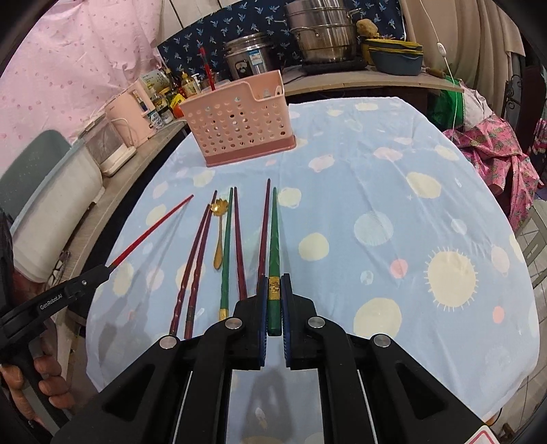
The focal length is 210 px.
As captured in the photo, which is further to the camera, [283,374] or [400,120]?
[400,120]

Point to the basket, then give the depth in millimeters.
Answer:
(236, 123), 338 millimeters

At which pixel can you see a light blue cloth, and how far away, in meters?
(392,218), 0.218 meters

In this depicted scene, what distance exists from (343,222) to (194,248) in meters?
0.197

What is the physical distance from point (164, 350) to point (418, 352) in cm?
19.0

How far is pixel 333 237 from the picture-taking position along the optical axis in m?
0.229

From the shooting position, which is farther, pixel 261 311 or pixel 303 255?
pixel 303 255

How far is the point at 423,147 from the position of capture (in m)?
0.282

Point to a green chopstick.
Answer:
(274,235)

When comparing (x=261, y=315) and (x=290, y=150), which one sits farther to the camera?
(x=290, y=150)

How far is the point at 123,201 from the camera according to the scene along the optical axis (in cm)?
43.0

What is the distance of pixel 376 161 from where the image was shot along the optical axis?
0.285 meters

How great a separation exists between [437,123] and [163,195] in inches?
41.78

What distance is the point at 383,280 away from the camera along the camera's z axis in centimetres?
18.1

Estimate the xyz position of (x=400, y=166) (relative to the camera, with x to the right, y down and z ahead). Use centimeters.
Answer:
(18.6, -9.4, 26.5)

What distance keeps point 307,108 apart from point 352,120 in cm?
14.9

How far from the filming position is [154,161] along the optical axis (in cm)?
52.9

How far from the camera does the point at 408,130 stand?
32.6 centimetres

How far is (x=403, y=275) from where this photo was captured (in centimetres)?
17.7

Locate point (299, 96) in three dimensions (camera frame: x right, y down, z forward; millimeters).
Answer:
(84, -447, 605)
